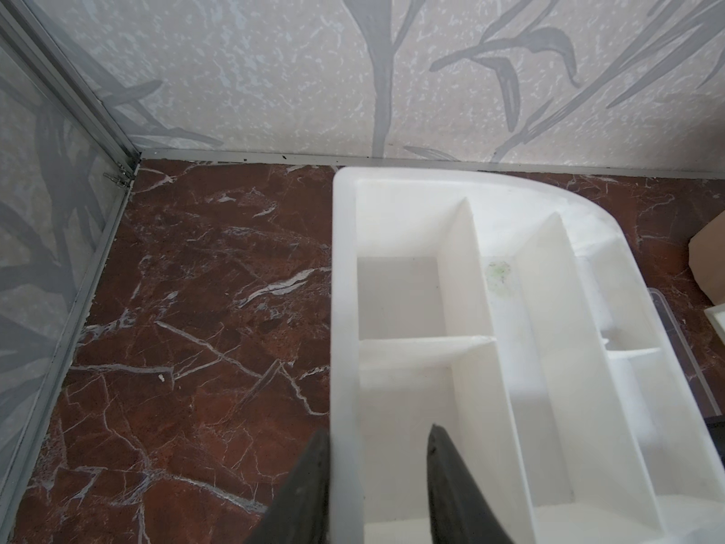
Q: What's the z-distance of pixel <502, 138> from the camera?
A: 0.480 m
Q: Using depth, how far is pixel <63, 465> from pixel <133, 138>?
A: 0.405 m
Q: Are the camera and pixel <63, 465> separated by more than 0.13 m?
A: yes
Q: Which is the closer of the two, pixel <254, 502> or pixel <631, 157>?
A: pixel <254, 502>
